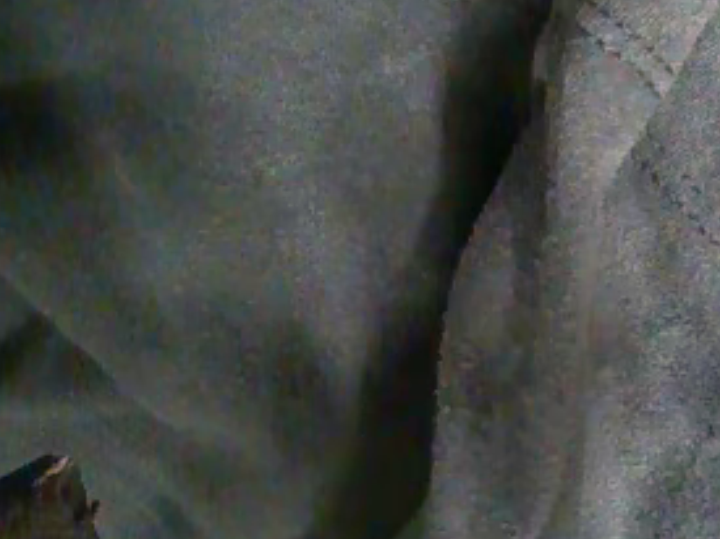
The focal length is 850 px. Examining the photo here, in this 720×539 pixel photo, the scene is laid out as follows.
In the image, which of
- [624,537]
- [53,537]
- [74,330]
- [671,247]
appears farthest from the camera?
[74,330]

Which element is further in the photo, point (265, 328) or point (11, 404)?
point (11, 404)

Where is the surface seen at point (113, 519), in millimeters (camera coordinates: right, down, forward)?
(-50, 51, 191)

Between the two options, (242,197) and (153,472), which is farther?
(153,472)

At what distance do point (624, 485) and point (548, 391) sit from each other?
24 mm

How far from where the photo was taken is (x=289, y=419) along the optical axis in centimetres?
16.7

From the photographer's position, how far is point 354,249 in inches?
5.90

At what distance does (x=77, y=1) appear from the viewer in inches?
5.96

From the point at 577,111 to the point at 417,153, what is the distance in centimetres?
3.1

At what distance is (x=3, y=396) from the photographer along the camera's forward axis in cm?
18.7

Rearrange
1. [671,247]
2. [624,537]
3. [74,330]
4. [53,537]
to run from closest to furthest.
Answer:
[53,537] → [671,247] → [624,537] → [74,330]

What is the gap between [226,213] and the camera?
15.5 centimetres

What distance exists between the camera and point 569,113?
0.396 feet

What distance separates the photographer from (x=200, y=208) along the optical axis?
157 millimetres

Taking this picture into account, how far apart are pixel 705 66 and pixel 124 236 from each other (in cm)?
10.7

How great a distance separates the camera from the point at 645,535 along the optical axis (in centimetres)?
15.0

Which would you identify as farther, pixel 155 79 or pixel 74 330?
pixel 74 330

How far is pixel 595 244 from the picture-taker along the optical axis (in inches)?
5.17

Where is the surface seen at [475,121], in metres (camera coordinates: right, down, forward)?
(0.019, -0.024, 0.136)

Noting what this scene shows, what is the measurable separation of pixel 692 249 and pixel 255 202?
0.075 metres

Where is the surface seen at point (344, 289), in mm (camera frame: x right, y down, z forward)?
(-2, 3, 153)

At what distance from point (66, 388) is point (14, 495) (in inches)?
3.78
